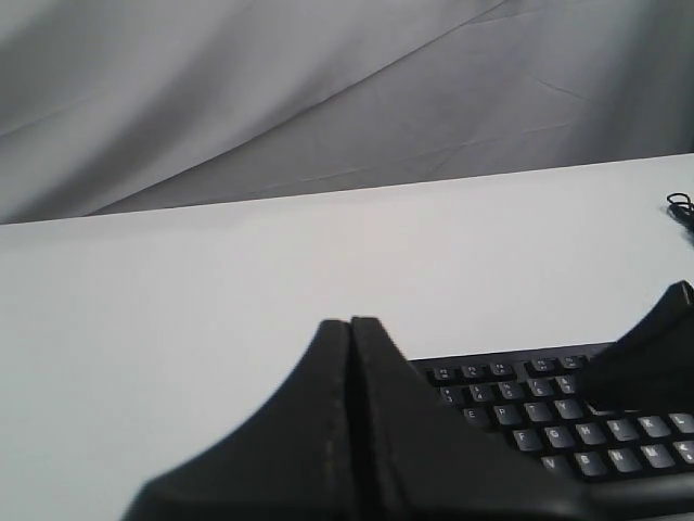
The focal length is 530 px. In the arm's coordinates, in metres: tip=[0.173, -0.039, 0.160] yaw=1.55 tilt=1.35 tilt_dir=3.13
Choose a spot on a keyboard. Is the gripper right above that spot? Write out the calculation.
Keyboard: pixel (632, 456)
Spot straight below the gripper: below the image
Offset right in the image ≈ 0.157 m
Offset up in the image ≈ 0.106 m
Image right, in the arm's axes = (cos(yaw), sin(yaw)) = (cos(1.55), sin(1.55)) = (0.021, 1.000)
Image up, in the arm's axes = (-sin(yaw), cos(yaw)) = (-1.000, 0.021)
Move = offset right × image right + offset up × image up = 0.157 × (0.021, 1.000) + 0.106 × (-1.000, 0.021) = (-0.103, 0.159) m
Target = tip + move = (0.173, -0.039) + (-0.103, 0.159) = (0.070, 0.120) m
Length of the move = √((-0.103)² + 0.159²) = 0.189 m
Lined up (within 0.02 m)? 0.189 ≥ 0.02, so no
